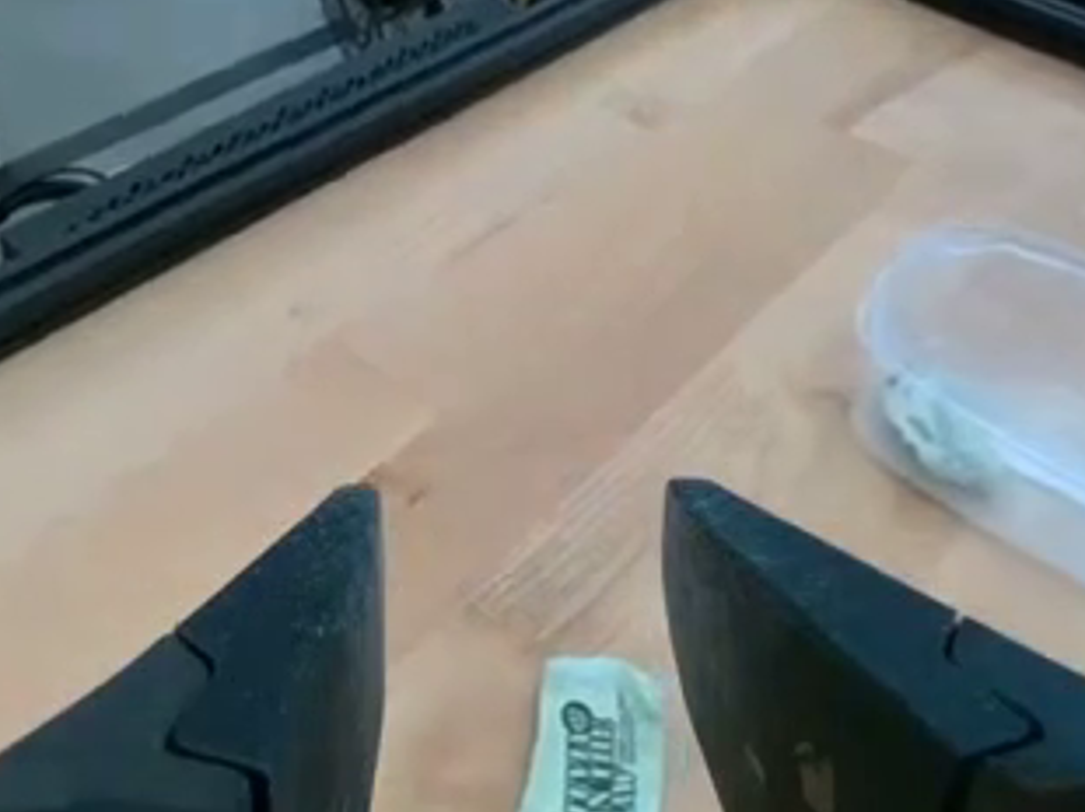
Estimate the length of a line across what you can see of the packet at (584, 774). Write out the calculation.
Real size: about 3.2 cm
Edge pixels: (531, 769), (663, 782)
Size in pixels = sqrt((663 - 531)^2 + (782 - 769)^2) = 133 px
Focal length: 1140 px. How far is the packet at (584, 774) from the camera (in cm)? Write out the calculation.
Distance from the camera = focal length * real size / size in pixels = 1140 * 3.2 / 133 = 27.4 cm
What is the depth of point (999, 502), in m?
0.346
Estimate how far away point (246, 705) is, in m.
0.064
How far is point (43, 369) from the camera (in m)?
0.363
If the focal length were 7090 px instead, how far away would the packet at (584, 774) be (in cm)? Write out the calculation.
Distance from the camera = focal length * real size / size in pixels = 7090 * 3.2 / 133 = 170.6 cm
